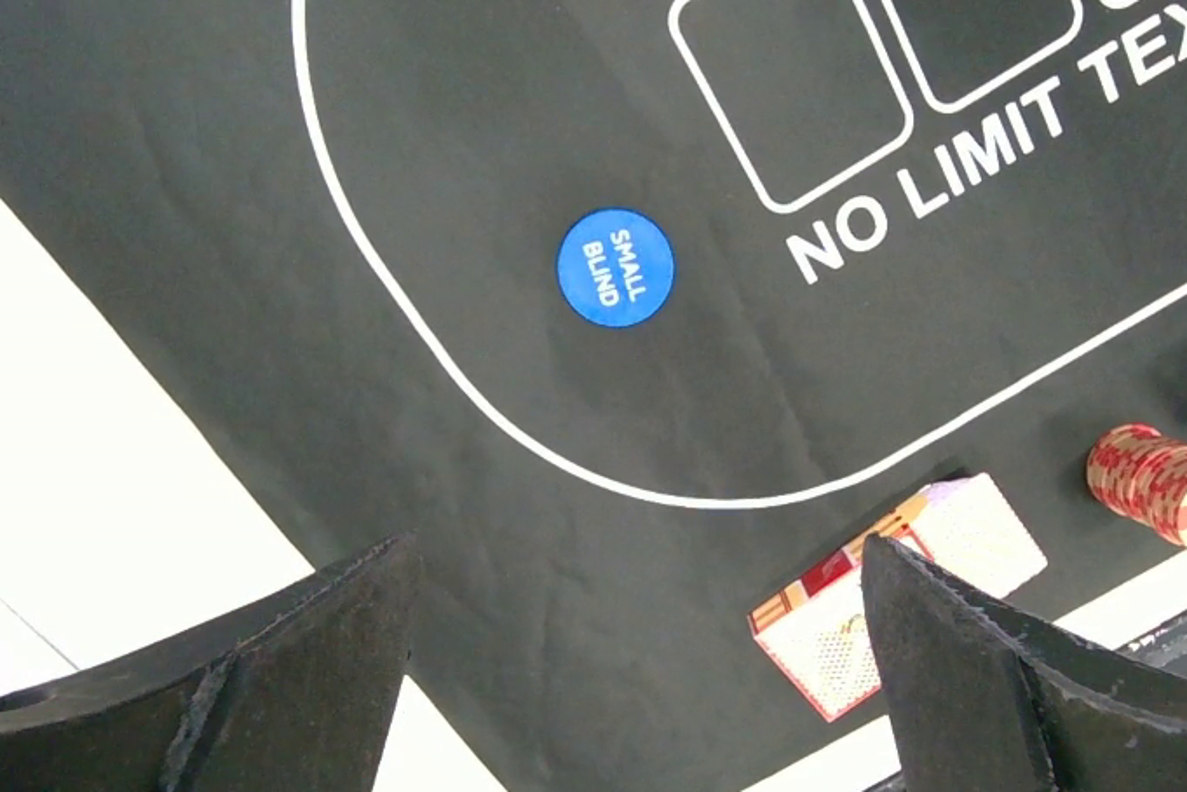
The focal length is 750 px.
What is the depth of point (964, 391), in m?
0.348
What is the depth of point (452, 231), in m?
0.309
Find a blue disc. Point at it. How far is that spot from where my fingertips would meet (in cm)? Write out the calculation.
Where the fingertips would meet: pixel (640, 548), depth: about 14.8 cm
Blue disc: pixel (616, 257), depth: about 31.4 cm
Forward = object depth - fingertip depth = 31.4 - 14.8 = 16.6 cm
Right of the fingertips: about -1.9 cm
Down from the fingertips: about -9.4 cm
Straight-line distance = sqrt(forward^2 + right^2 + down^2) = sqrt(16.6^2 + (-1.9)^2 + (-9.4)^2) = 19.2 cm
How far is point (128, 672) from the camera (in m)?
0.080
